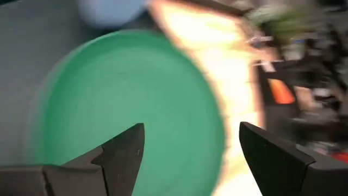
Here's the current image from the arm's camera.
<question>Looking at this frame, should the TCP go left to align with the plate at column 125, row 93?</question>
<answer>Yes.</answer>
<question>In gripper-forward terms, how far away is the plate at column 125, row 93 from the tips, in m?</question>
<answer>0.121</answer>
